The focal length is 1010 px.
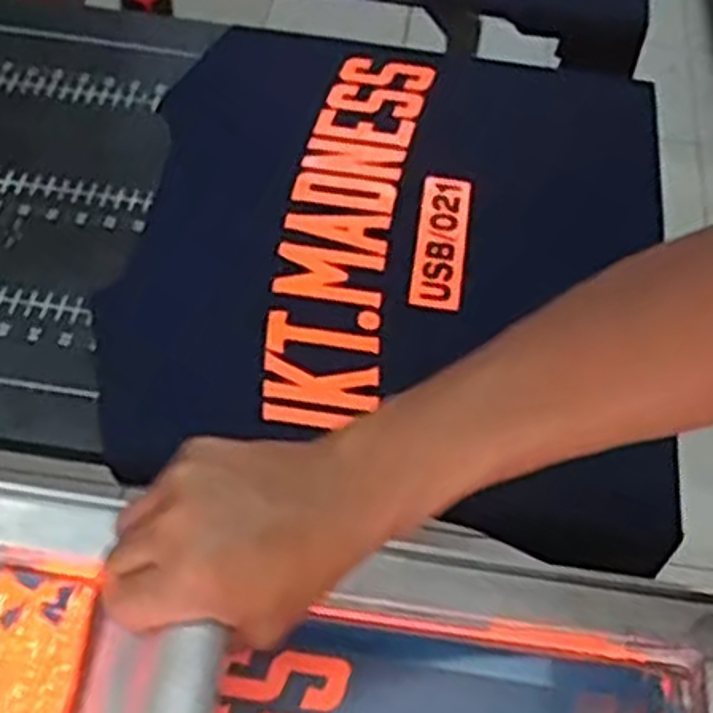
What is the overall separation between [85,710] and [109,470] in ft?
0.52

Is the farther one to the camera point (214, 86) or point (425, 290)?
point (214, 86)

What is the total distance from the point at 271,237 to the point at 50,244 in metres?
0.15

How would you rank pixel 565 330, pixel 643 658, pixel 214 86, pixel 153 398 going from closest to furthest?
pixel 565 330, pixel 643 658, pixel 153 398, pixel 214 86

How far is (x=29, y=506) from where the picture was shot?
0.54m

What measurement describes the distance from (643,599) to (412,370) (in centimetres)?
19.5

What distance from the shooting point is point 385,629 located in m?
0.53

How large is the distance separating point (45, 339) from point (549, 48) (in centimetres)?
49.4

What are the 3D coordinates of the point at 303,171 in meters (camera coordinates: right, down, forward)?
(-0.038, -0.132, 0.720)

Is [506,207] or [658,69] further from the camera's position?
[658,69]

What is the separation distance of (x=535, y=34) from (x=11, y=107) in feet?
1.41

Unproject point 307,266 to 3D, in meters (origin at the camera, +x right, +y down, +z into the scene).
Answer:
(-0.032, -0.060, 0.672)

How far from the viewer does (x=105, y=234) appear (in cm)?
67.6

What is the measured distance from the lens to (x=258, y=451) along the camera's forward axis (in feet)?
1.48

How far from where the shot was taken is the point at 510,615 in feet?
1.71

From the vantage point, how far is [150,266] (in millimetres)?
660

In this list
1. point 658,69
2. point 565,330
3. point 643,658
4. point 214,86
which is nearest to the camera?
point 565,330

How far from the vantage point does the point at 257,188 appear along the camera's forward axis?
700 millimetres

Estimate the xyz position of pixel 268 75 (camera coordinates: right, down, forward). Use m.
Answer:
(-0.067, -0.213, 0.763)

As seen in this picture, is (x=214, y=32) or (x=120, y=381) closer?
(x=120, y=381)

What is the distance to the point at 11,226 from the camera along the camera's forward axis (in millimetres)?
674

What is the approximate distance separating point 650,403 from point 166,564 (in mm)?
212

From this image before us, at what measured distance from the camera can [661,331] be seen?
421 millimetres
